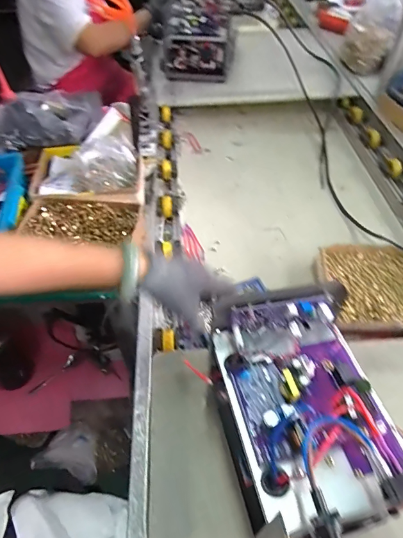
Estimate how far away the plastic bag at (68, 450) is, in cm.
117.7
